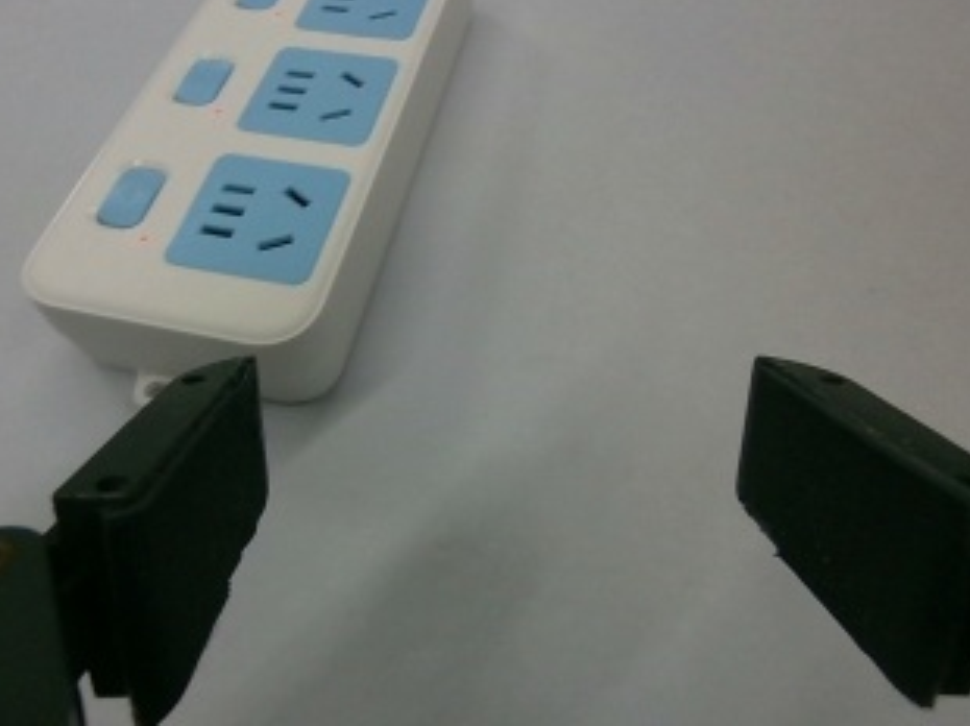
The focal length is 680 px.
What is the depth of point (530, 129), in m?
0.208
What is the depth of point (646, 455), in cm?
15.1
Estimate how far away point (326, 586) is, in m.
0.139
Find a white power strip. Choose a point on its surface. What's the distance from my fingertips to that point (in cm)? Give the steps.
Where the fingertips would meet: pixel (512, 389), depth ≈ 11.2 cm
White power strip: pixel (204, 264), depth ≈ 14.7 cm
Forward = object depth - fingertip depth = 14.7 - 11.2 = 3.5 cm
Right of the fingertips ≈ -6.3 cm
Down from the fingertips ≈ -2.5 cm
Total distance = sqrt(forward^2 + right^2 + down^2) = sqrt(3.5^2 + (-6.3)^2 + (-2.5)^2) = 7.6 cm
